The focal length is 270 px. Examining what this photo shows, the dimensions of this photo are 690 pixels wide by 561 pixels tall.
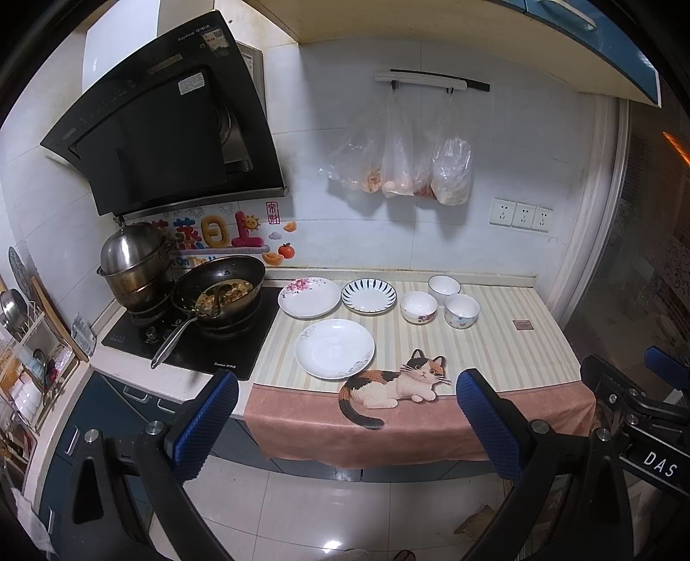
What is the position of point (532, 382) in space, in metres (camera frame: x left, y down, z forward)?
(-0.513, 0.249, 0.566)

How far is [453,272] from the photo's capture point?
0.93 metres

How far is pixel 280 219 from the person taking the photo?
0.86m

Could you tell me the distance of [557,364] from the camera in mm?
593

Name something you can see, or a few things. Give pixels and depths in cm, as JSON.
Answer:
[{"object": "black hob", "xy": [194, 345], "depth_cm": 69.6}, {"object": "steel pot", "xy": [131, 267], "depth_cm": 65.7}, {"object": "blue-striped plate", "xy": [368, 295], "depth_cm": 89.6}, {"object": "range hood", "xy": [172, 138], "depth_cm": 48.0}, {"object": "pink-flowered plate", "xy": [309, 297], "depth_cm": 89.6}, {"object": "plain white plate", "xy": [334, 348], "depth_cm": 71.5}]

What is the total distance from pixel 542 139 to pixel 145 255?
1.37 metres

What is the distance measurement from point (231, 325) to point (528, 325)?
0.95 m

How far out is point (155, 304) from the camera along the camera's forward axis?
2.534ft

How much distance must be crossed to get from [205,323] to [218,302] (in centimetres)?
8.2

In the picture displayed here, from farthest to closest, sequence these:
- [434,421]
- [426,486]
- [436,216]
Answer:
[426,486] > [436,216] > [434,421]

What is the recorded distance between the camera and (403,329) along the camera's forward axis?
764mm

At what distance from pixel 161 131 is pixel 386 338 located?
85.4 centimetres

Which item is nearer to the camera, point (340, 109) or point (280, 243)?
point (340, 109)

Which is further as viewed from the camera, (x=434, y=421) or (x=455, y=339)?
(x=455, y=339)

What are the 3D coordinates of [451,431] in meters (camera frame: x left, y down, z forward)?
(-0.240, 0.317, 0.509)

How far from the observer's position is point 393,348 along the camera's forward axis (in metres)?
0.71

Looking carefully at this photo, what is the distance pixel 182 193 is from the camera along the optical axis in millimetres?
721

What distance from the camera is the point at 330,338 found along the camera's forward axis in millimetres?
740
